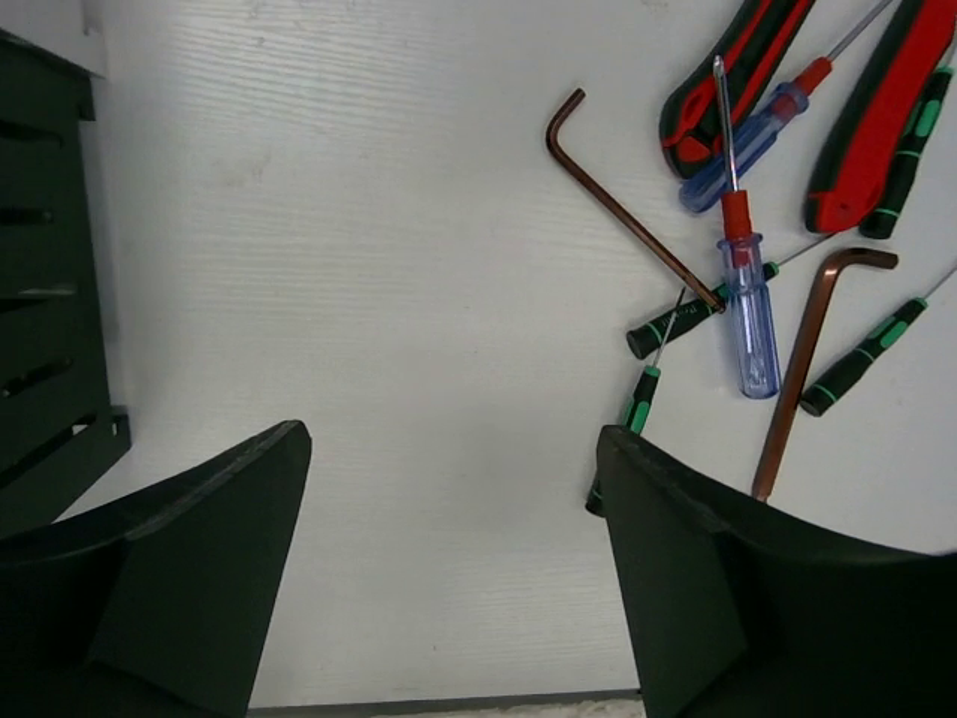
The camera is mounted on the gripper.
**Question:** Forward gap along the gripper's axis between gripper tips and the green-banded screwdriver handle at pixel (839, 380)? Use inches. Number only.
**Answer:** 5.6

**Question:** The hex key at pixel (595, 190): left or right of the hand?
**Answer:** right

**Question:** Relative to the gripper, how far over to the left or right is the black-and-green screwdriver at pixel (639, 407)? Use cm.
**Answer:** right: 10.2

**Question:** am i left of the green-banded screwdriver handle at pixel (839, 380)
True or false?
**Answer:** true

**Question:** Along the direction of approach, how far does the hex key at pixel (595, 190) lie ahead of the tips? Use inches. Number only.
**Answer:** 7.5

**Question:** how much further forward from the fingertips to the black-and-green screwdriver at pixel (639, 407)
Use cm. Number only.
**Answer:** 11.7

